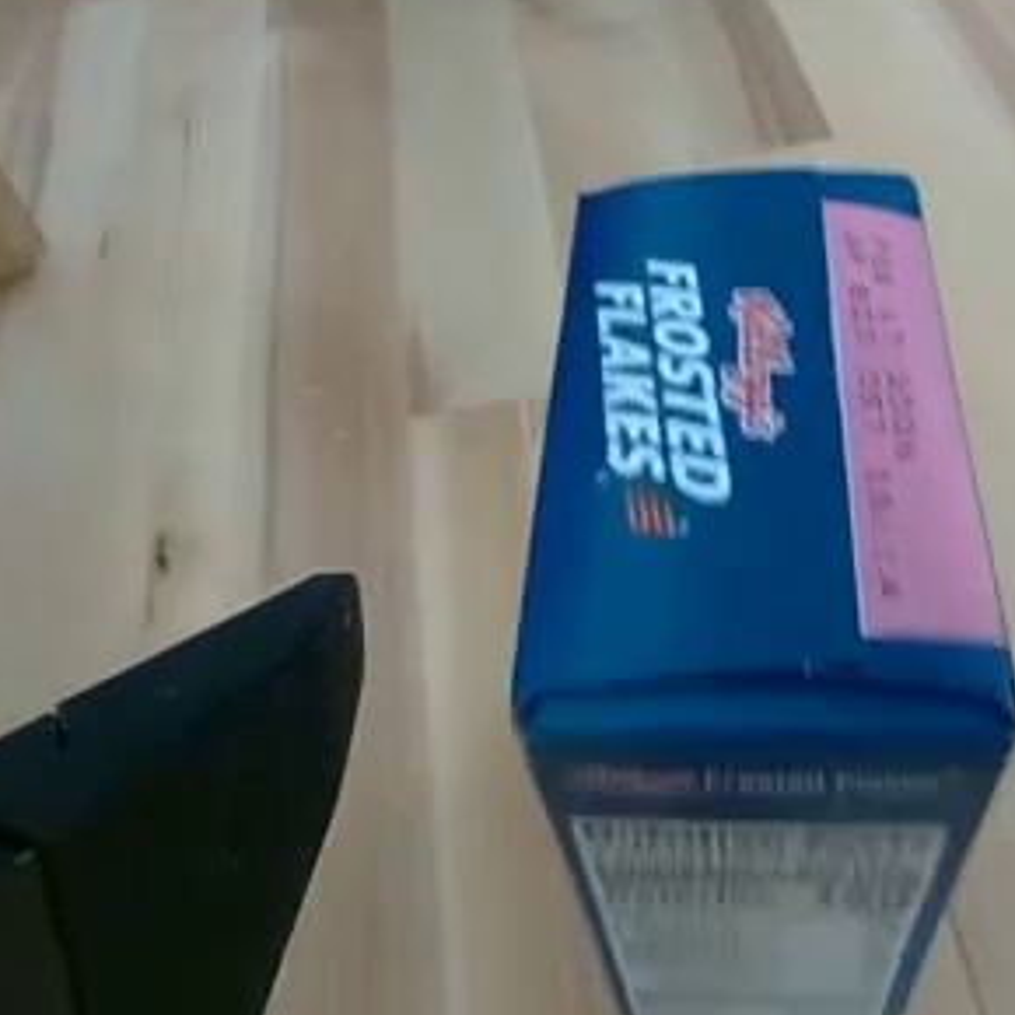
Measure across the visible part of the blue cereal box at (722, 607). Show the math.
Real span ≈ 4.1 cm
Edges: (523, 607), (995, 607)
Span in pixels = 995 - 523 = 472 px
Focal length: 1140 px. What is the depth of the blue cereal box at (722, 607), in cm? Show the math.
Depth = focal length * real span / span in pixels = 1140 * 4.1 / 472 = 9.9 cm
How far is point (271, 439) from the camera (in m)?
0.285
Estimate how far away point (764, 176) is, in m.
0.133
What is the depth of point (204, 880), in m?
0.077
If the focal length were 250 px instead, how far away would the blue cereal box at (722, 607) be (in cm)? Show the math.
Depth = focal length * real span / span in pixels = 250 * 4.1 / 472 = 2.2 cm
